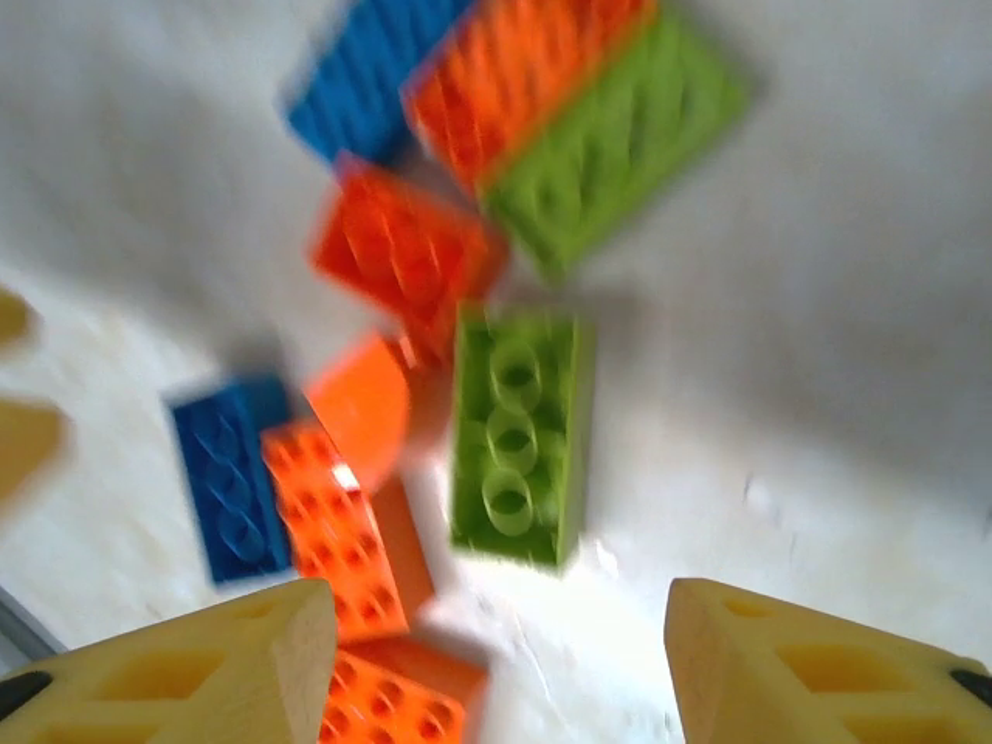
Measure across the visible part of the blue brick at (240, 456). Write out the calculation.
Real size ≈ 5.8 cm
Endpoints: (226, 389), (265, 572)
Apparent size = √((265 - 226)² + (572 - 389)²) = 187 px
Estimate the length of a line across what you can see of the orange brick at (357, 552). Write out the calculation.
Real size ≈ 6.3 cm
Endpoints: (318, 424), (382, 634)
Apparent size = √((382 - 318)² + (634 - 424)²) = 220 px
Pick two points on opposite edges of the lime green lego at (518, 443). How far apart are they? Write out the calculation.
Real size ≈ 6.2 cm
Endpoints: (512, 556), (527, 313)
Apparent size = √((527 - 512)² + (556 - 313)²) = 243 px
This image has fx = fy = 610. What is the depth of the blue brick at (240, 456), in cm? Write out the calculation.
Depth = focal length · real size / apparent size = 610 · 5.8 / 187 = 18.9 cm
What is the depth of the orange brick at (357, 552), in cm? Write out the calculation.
Depth = focal length · real size / apparent size = 610 · 6.3 / 220 = 17.5 cm
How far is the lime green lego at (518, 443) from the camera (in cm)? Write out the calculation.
Depth = focal length · real size / apparent size = 610 · 6.2 / 243 = 15.6 cm
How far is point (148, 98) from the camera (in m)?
0.221
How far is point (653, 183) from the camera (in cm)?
15.0
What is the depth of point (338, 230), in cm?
16.9
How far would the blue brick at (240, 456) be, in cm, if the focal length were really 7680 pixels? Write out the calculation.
Depth = focal length · real size / apparent size = 7680 · 5.8 / 187 = 238.2 cm
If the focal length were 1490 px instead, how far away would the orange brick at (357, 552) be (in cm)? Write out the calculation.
Depth = focal length · real size / apparent size = 1490 · 6.3 / 220 = 42.7 cm
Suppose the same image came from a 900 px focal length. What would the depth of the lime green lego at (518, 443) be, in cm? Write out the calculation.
Depth = focal length · real size / apparent size = 900 · 6.2 / 243 = 23.0 cm
